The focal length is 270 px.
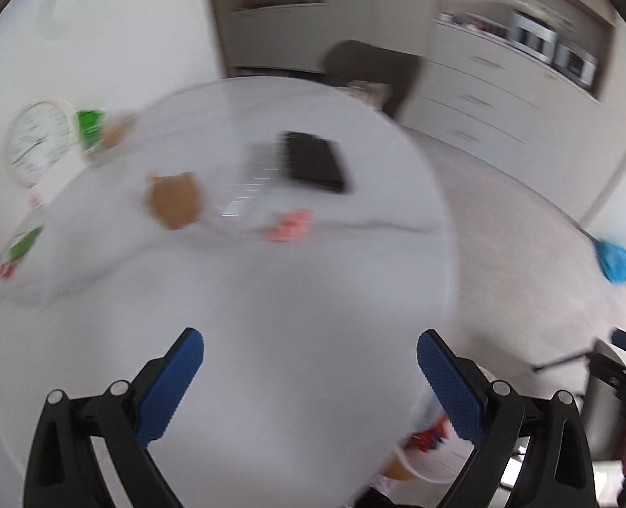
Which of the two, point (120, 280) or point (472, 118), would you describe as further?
point (472, 118)

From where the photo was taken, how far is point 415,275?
0.31 metres

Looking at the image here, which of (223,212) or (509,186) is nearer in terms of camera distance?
(223,212)

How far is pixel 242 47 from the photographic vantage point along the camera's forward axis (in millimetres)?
1987

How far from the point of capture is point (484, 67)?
107.8cm

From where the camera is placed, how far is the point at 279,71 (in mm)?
2075

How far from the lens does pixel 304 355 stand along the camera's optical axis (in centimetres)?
26.3

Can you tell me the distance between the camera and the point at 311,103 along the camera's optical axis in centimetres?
58.2

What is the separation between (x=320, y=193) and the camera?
39.3 cm

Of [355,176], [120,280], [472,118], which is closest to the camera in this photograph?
[120,280]

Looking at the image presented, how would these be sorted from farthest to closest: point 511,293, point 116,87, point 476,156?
point 476,156 → point 511,293 → point 116,87

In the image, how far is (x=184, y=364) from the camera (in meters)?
0.08

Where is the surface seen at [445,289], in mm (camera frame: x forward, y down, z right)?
(297, 43, 163)

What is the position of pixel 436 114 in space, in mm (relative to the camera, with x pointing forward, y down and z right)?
(1580, -1020, 893)

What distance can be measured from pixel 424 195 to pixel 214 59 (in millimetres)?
1010

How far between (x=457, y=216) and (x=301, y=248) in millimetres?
1333

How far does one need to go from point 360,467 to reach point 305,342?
5.87 inches

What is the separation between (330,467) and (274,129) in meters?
0.57

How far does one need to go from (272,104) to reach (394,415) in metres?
0.68

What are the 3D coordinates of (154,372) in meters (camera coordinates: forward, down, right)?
(0.068, 0.038, -0.051)

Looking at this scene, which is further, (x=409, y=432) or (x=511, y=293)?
(x=511, y=293)

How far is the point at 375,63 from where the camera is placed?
759 millimetres

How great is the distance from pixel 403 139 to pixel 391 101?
41.1 centimetres
